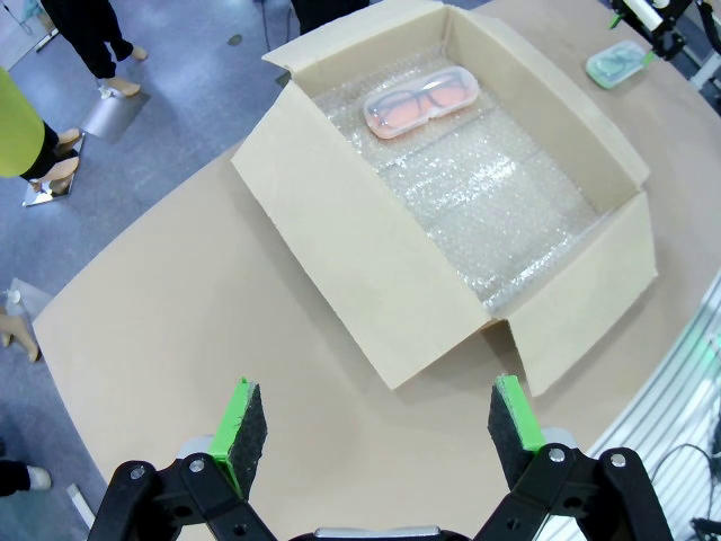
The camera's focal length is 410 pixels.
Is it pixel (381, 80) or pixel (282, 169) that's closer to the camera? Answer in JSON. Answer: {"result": "pixel (282, 169)"}
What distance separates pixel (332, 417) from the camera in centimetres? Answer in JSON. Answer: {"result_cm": 42.8}
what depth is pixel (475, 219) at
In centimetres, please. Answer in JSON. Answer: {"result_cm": 48.1}
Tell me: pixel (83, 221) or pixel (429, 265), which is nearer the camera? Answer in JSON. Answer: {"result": "pixel (429, 265)"}
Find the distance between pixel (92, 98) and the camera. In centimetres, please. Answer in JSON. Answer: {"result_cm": 164.7}
